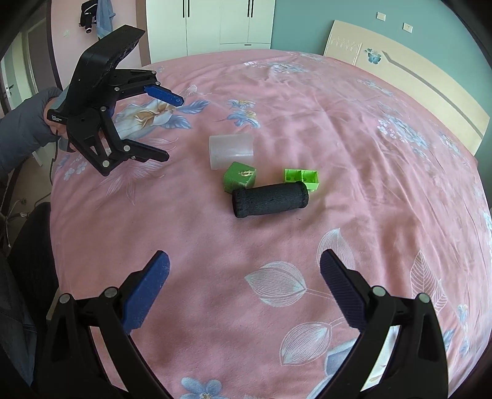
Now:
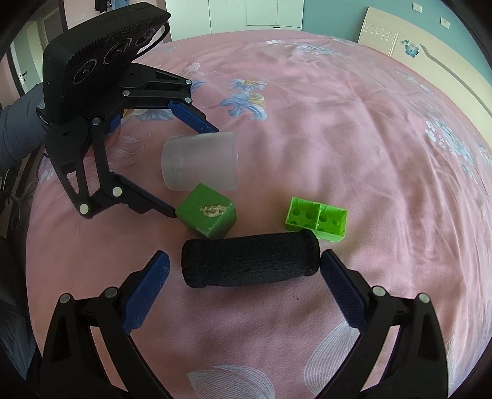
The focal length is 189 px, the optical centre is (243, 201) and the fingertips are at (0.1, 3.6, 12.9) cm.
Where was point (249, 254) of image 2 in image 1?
[271, 191]
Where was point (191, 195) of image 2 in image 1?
[230, 167]
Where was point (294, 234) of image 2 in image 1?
[293, 183]
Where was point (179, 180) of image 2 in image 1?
[219, 162]
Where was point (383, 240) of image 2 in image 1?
[343, 189]
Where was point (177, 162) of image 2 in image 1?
[218, 150]
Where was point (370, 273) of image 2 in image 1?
[339, 206]
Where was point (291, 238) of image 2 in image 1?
[292, 185]
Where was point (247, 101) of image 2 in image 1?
[245, 116]
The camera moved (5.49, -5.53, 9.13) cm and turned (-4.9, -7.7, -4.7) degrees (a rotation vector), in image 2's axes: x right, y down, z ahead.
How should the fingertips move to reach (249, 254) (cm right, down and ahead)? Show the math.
In image 1: (271, 191)
Lens distortion: small
Without the rotation = (271, 191) rotated by (4.9, 7.7, 4.7) degrees = (299, 178)
Disparity in y = 178 - 254 = -76 px
Pixels from centre = 178 - 201 = -23 px
Depth = (focal length * move down - pixels from centre * move ahead) / disparity = (189 * (-5.53) - (-23) * 9.13) / (-76) = (-1045.17 - (-209.99)) / (-76) = -835.18 / (-76) = 11.0 cm
Right of the camera = (x - centre x) * depth / focal length = (249 - 243) * 11.0 / 189 = 0.3 cm
Down from the camera = (y - centre y) * depth / focal length = (254 - 201) * 11.0 / 189 = 3.1 cm
From the fingertips = (right, down, depth) - fingertips = (0.3, 3.1, 11.0) - (0.1, 3.6, 12.9) = (0.2, -0.5, -1.9) cm
Would the fingertips close on that exact spot? yes
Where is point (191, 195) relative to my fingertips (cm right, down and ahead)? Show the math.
In image 1: (230, 167)
Lens distortion: small
Without the rotation = (230, 167) rotated by (4.9, 7.7, 4.7) degrees = (259, 150)
Disparity in x = 259 - 191 = 68 px
Pixels from centre = 259 - 243 = 16 px
Depth = (focal length * move right - pixels from centre * move ahead) / disparity = (189 * 5.49 - 16 * 9.13) / 68 = (1037.61 - 146.08) / 68 = 891.53 / 68 = 13.1 cm
Right of the camera = (x - centre x) * depth / focal length = (191 - 243) * 13.1 / 189 = -3.6 cm
Down from the camera = (y - centre y) * depth / focal length = (195 - 201) * 13.1 / 189 = -0.4 cm
From the fingertips = (right, down, depth) - fingertips = (-3.6, -0.4, 13.1) - (0.1, 3.6, 12.9) = (-3.7, -4.0, 0.2) cm
Would the fingertips close on that exact spot? no
